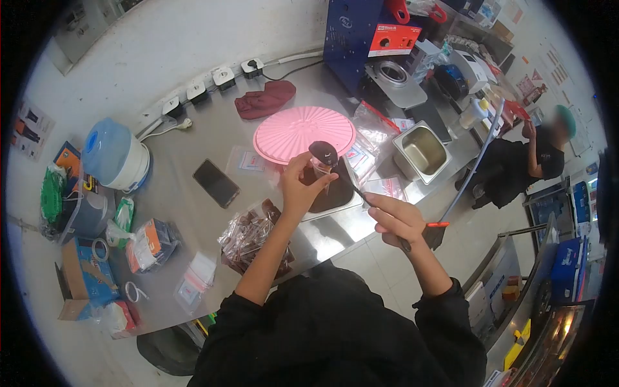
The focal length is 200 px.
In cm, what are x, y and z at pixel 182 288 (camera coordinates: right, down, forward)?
(-39.5, 27.8, 47.8)

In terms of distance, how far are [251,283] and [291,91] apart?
61.4cm

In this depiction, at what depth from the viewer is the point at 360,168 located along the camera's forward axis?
0.539 metres

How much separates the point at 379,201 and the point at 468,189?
1935 mm

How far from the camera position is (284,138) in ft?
1.685

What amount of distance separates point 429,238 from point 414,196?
0.949m

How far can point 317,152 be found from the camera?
276 mm

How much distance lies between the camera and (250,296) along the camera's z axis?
315mm

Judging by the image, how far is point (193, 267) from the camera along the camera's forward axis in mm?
488

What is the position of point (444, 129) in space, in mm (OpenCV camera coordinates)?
(545, -281, 625)

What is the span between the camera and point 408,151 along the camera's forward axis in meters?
0.599

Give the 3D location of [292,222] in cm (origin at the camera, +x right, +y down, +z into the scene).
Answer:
(-2.9, 4.1, 34.4)

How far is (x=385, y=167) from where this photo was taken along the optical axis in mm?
649

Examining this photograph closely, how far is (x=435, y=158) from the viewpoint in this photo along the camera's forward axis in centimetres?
56.8

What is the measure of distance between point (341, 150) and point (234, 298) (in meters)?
0.409

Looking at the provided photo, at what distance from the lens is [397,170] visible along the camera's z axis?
0.613 metres
